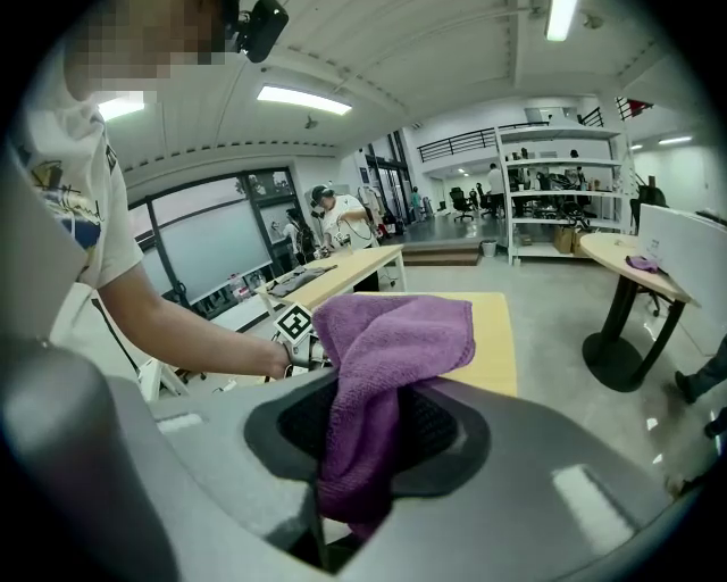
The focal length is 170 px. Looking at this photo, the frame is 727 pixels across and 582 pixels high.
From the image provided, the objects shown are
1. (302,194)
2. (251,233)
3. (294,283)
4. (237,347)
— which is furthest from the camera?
(302,194)

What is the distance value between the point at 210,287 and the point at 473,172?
947.7 centimetres

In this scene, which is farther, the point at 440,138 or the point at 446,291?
the point at 440,138

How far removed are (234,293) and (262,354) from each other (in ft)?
9.332

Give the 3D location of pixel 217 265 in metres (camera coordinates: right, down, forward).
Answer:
(-2.456, -0.365, 2.278)

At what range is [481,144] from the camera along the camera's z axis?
16.501 feet

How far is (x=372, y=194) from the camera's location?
4.076 meters

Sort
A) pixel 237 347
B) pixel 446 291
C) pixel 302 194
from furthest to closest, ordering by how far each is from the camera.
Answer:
1. pixel 302 194
2. pixel 446 291
3. pixel 237 347

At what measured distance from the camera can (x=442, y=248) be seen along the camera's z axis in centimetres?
289.2

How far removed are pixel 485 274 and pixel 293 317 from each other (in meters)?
2.534

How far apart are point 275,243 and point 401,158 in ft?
20.450

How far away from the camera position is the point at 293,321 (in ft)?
0.985

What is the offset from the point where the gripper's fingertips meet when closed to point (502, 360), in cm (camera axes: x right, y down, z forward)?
(28.1, 9.6, 17.9)

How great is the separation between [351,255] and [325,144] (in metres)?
3.287

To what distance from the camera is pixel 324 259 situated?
1.685 metres

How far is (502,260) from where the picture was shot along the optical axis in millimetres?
2292

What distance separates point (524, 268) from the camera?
191.0cm

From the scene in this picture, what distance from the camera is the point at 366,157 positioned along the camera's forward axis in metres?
4.526

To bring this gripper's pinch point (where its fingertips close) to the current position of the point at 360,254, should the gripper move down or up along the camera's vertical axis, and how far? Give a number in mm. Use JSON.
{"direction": "up", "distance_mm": 349}

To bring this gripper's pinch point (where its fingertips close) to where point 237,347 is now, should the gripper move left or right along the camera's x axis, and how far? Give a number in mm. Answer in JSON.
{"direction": "left", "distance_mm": 221}

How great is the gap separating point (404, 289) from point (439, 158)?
788.4 centimetres

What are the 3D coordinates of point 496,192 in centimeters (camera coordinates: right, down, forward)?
(331.7, -245.6, 351.0)

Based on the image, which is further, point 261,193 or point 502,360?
point 261,193

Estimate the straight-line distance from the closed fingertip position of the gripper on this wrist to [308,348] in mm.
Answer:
201

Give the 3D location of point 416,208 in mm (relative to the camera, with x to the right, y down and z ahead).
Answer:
(1882, -3107, 6292)

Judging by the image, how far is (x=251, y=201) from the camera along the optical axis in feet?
8.388

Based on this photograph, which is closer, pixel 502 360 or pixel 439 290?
pixel 502 360
